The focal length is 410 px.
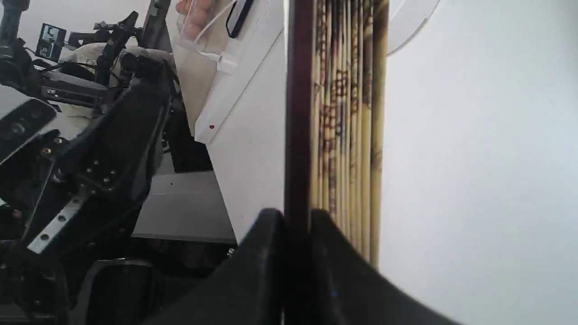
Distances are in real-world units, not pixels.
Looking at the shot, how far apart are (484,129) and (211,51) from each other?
2.886 feet

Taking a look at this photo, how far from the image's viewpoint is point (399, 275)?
0.325 meters

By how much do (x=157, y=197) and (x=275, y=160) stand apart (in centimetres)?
98.3

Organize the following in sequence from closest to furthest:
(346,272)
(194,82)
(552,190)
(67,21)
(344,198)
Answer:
(346,272)
(344,198)
(552,190)
(194,82)
(67,21)

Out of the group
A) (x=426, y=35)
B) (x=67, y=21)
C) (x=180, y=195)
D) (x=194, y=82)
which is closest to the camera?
(x=426, y=35)

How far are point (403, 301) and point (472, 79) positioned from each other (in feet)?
0.918

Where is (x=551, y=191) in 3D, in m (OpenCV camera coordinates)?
(0.150, 0.031, 0.240)

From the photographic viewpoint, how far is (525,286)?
0.239 m

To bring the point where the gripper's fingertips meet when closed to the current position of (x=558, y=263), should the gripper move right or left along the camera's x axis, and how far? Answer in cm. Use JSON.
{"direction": "right", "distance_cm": 14.6}

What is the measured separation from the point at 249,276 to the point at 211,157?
795 millimetres

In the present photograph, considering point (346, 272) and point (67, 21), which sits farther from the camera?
point (67, 21)

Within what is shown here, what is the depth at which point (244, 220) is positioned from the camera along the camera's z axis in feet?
2.048

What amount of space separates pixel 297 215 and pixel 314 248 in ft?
0.046

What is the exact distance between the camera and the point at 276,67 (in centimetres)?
66.5

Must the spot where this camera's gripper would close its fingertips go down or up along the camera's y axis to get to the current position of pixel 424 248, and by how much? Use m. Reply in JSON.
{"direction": "down", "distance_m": 0.054}

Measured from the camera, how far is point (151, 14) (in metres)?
2.436

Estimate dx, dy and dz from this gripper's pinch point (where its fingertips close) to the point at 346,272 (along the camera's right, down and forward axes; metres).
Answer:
(0.010, -0.004, -0.041)

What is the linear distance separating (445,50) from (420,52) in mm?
30

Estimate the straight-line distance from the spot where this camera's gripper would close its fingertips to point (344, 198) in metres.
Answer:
0.022

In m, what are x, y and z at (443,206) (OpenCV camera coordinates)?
(0.111, 0.050, 0.305)

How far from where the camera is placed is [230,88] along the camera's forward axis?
2.565 feet

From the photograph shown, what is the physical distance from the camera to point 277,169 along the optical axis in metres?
0.570

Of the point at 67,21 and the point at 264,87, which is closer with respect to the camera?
the point at 264,87

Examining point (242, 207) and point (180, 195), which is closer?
point (242, 207)

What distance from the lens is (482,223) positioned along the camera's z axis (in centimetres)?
27.4

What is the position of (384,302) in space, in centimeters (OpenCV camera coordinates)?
(1.5, 2.7, 6.8)

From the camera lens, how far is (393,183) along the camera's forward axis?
35.8 centimetres
